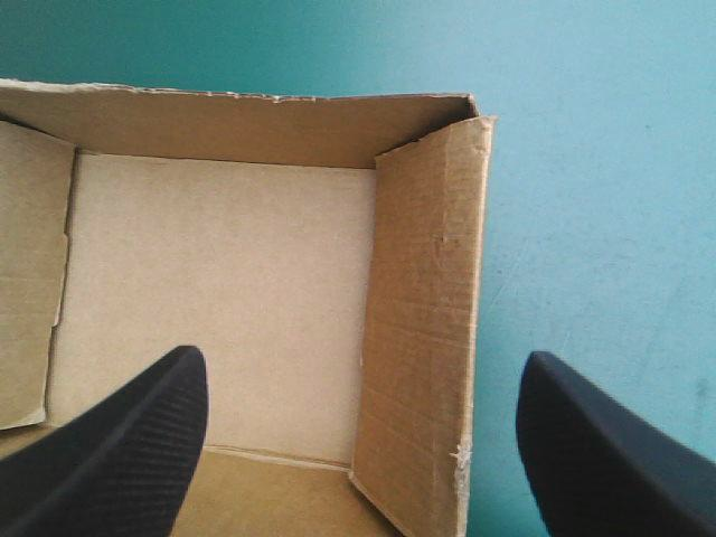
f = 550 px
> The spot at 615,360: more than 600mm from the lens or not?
no
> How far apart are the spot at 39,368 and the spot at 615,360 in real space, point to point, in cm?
Estimated: 32.7cm.
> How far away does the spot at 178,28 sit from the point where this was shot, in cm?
Roughly 36.4cm.
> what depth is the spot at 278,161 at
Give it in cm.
33.0cm or so.
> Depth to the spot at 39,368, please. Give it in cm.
The depth is 32.7cm.
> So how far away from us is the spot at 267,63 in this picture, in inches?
Depth: 13.9in.
